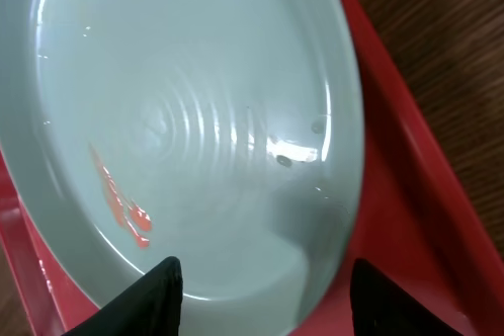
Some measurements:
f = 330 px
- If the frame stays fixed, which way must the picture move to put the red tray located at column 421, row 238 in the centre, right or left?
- Left.
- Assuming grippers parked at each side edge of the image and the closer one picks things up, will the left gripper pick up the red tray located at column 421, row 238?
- No.
